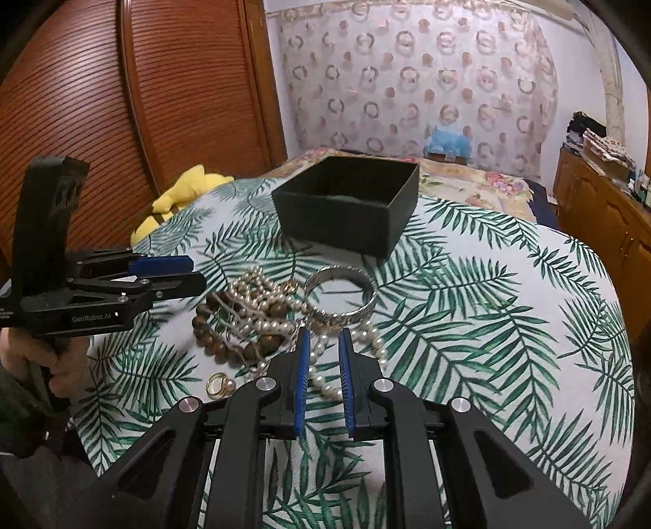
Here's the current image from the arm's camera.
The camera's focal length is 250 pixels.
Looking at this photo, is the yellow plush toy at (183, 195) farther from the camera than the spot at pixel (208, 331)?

yes

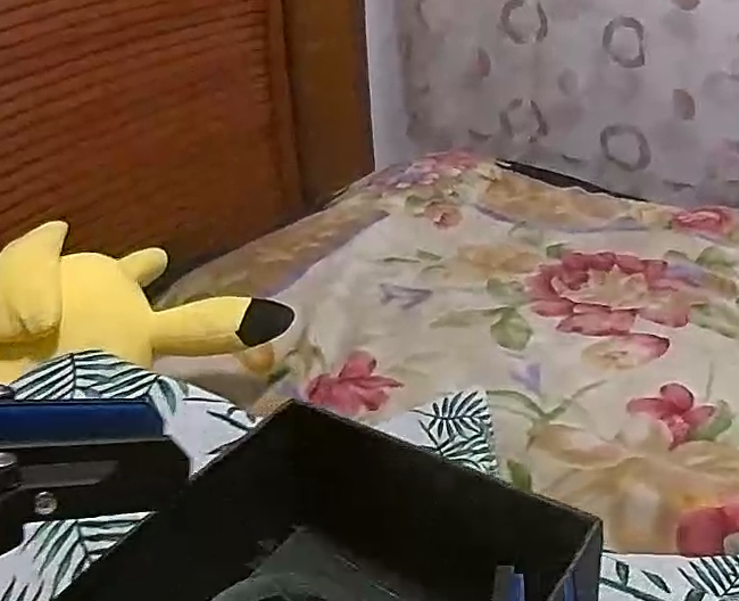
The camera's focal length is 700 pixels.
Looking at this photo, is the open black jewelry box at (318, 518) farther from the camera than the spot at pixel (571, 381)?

no

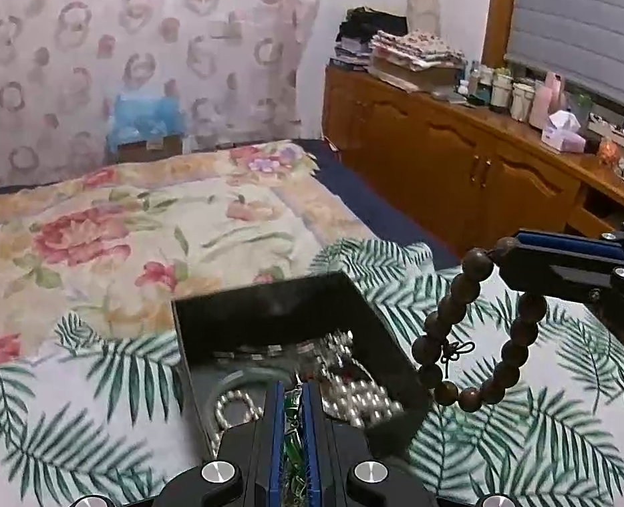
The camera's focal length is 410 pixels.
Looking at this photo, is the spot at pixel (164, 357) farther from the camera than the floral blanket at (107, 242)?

no

